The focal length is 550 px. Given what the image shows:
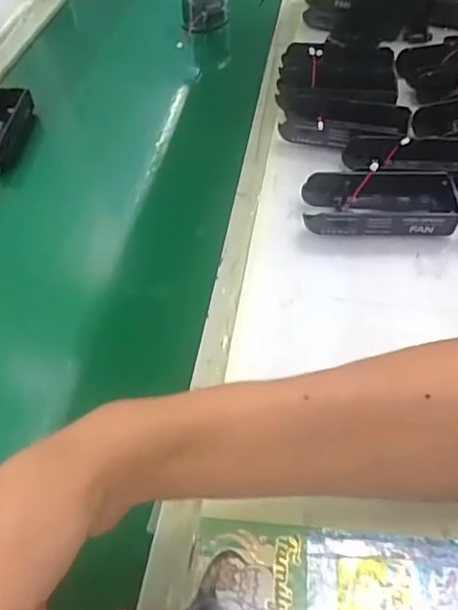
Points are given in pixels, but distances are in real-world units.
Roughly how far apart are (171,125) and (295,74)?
0.420 ft

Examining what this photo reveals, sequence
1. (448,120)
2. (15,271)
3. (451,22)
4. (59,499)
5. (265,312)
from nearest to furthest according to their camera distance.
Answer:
(59,499) → (265,312) → (448,120) → (451,22) → (15,271)

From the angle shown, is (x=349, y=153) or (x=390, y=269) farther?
(x=349, y=153)

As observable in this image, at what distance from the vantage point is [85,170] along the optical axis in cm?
133.9

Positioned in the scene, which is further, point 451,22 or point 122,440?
point 451,22

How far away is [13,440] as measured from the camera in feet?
4.410

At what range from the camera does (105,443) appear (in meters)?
0.219

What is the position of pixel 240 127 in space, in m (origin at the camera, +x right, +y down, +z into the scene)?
(0.018, -0.279, 0.836)

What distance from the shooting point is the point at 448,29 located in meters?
0.568

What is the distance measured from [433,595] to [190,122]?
27.76 inches

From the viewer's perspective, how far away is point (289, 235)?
1.361 ft

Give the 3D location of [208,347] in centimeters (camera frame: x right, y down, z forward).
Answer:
(-1.3, 2.7, 36.4)

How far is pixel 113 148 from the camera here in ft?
4.345

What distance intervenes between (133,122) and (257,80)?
2.022ft

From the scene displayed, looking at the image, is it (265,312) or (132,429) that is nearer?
(132,429)

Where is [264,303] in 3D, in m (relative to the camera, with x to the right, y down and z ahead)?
(0.027, -0.002, 0.413)

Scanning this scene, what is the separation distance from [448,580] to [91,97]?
3.862ft

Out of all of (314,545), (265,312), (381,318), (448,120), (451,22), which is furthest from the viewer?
(451,22)

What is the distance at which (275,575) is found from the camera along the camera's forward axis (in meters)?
0.273

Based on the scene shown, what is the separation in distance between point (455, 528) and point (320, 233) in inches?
8.19

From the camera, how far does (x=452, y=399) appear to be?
0.245 metres

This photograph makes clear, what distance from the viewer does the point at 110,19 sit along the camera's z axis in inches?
40.14

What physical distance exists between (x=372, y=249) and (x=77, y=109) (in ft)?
3.331
